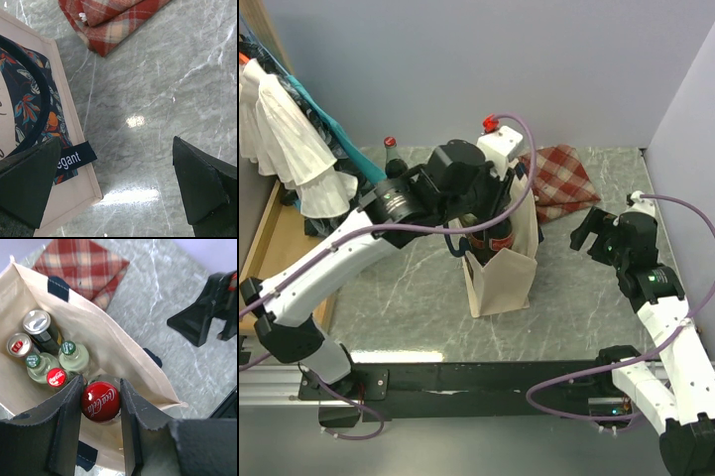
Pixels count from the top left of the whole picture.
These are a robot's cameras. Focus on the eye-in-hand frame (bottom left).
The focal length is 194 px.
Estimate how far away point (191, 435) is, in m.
0.032
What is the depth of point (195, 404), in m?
0.504
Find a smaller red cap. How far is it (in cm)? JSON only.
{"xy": [55, 377], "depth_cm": 26.4}
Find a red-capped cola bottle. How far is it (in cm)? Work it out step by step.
Pixel: (100, 402)
Endpoints: (81, 401), (119, 401)
Size in pixels = 119 - 81 = 38 px
Actual size ≈ 1.8 cm
Distance = focal length × actual size / size in pixels = 194 × 1.8 / 38 = 9.2 cm
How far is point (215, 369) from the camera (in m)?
0.528
